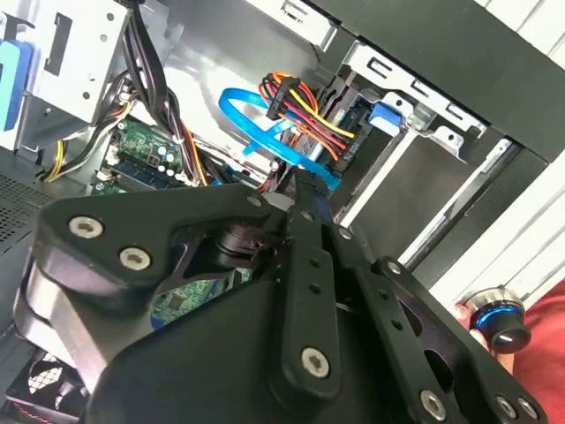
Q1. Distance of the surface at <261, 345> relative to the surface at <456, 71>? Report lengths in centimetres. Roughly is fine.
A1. 15 centimetres

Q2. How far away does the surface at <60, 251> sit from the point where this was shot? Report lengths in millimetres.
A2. 63 millimetres

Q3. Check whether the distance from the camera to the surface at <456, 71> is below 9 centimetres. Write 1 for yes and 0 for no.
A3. 0

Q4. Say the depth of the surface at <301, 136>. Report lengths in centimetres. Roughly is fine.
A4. 27 centimetres

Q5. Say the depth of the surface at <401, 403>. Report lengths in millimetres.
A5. 64 millimetres

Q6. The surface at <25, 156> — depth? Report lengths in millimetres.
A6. 353 millimetres

